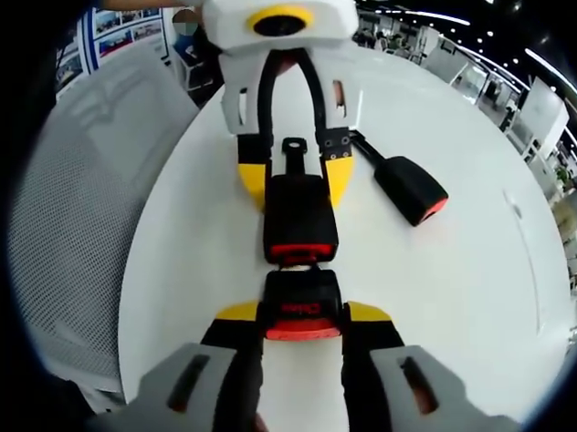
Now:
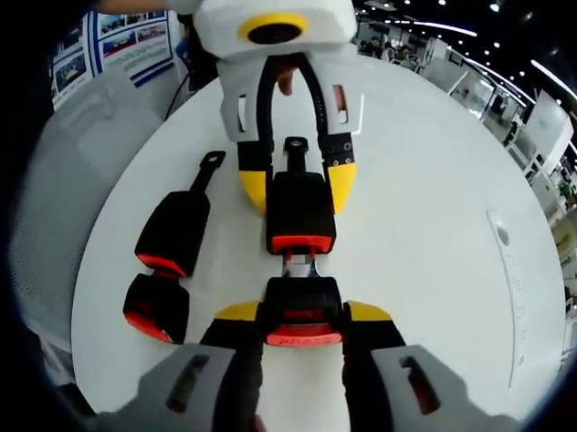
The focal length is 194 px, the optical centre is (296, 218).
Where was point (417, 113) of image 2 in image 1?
[436, 107]
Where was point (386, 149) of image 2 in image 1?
[429, 141]
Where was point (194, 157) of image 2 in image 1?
hidden
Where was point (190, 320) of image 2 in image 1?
hidden
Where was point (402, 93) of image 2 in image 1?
[417, 87]
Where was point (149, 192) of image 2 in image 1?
[222, 179]
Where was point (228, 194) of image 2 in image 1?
hidden
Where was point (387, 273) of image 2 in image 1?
[460, 238]
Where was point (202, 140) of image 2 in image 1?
hidden
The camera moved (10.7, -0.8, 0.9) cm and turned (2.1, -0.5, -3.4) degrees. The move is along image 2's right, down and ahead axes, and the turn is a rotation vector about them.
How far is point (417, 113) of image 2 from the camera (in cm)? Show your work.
Match in image 1: (436, 107)
Lens distortion: too large to triangulate
Depth by eye: about 36.9 cm
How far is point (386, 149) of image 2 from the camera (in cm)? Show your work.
Match in image 1: (429, 141)
Lens distortion: too large to triangulate
Depth by eye: about 25.0 cm
